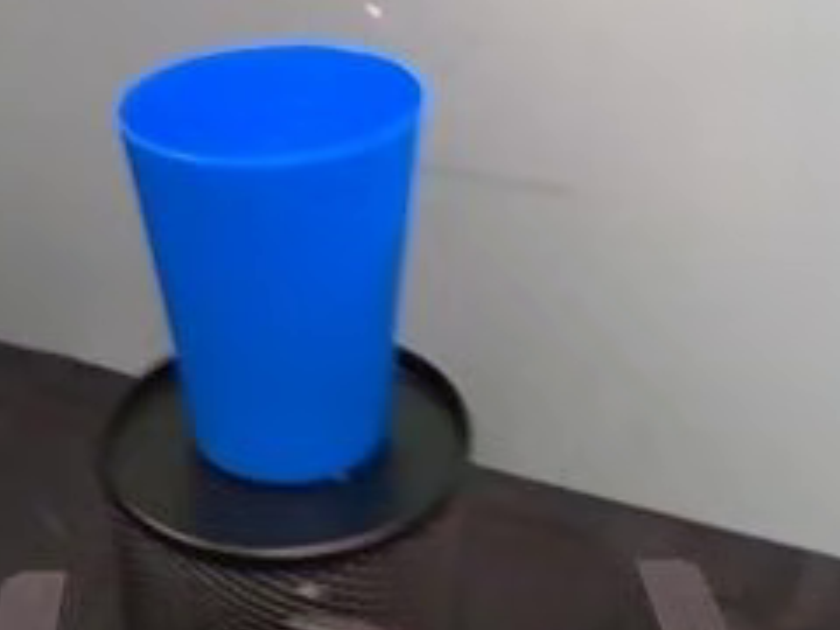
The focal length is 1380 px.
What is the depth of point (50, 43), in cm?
85.2
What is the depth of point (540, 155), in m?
0.734
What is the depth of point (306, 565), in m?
0.275
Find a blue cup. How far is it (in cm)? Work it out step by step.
Pixel: (302, 341)
Endpoints: (271, 47), (271, 481)
Size in pixels = 481 - 47 = 434 px
True size: about 9.5 cm
Depth = focal length * true size / size in pixels = 1380 * 9.5 / 434 = 30.2 cm
